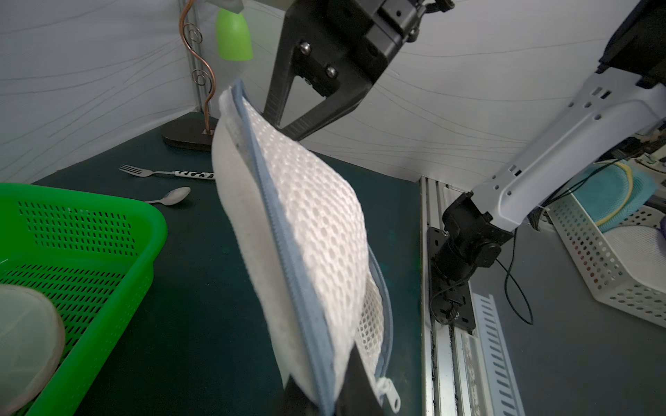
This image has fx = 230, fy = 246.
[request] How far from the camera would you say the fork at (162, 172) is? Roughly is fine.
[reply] 49 centimeters
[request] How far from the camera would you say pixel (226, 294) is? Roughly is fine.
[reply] 34 centimeters
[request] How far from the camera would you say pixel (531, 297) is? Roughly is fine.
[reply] 44 centimeters
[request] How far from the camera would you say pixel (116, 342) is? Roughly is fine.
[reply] 28 centimeters
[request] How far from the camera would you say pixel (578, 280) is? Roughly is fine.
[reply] 49 centimeters
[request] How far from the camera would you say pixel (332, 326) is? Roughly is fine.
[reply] 6 centimeters
